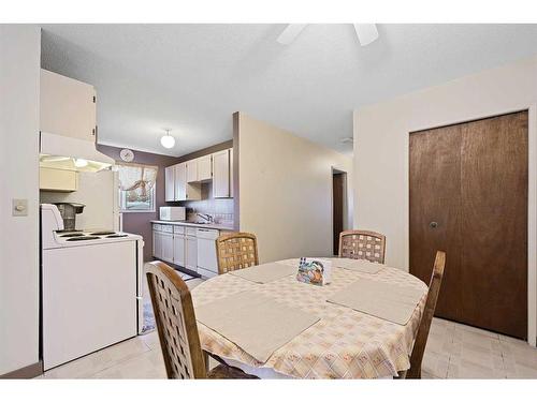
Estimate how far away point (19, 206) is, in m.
1.406
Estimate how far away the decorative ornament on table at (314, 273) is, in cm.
124.3
